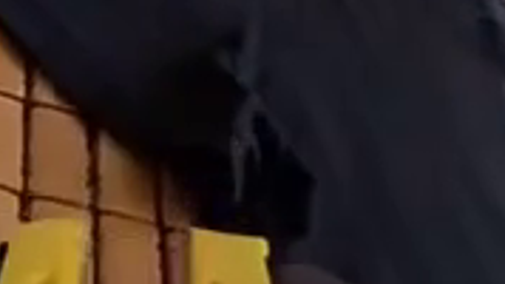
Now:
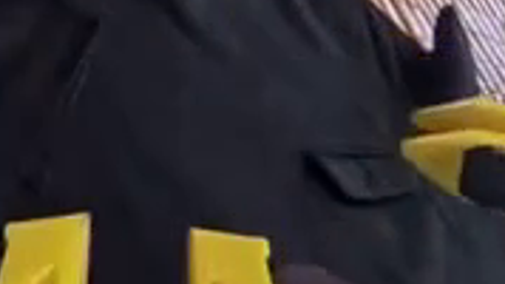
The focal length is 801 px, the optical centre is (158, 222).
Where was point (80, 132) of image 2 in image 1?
[435, 158]
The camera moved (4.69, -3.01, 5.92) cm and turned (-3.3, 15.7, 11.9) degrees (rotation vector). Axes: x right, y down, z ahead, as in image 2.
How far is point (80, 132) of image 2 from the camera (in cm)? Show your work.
In image 1: (435, 158)
Lens distortion: too large to triangulate
Depth ≈ 31.1 cm
